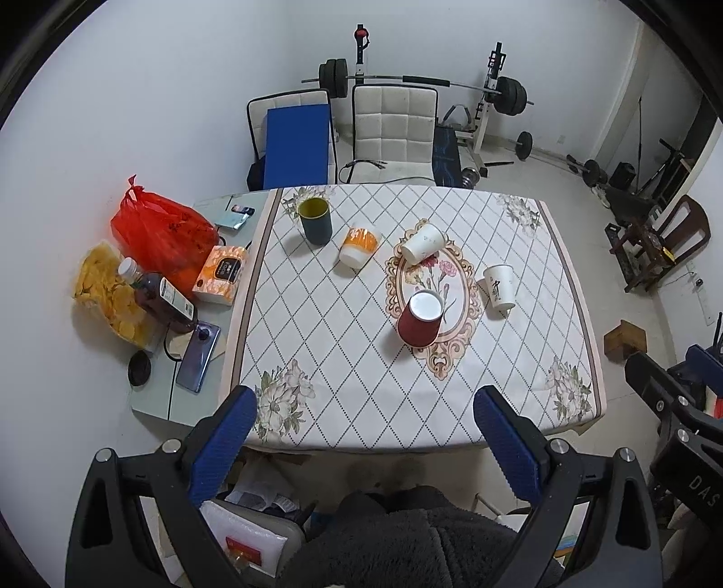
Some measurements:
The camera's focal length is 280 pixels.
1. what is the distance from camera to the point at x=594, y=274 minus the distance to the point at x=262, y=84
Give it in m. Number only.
0.419
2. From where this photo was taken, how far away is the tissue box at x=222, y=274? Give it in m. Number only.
0.564
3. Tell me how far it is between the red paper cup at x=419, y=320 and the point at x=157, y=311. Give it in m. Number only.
0.518
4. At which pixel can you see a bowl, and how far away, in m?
No bowl in this image
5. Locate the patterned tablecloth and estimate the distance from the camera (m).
x=344, y=362, 0.526 meters
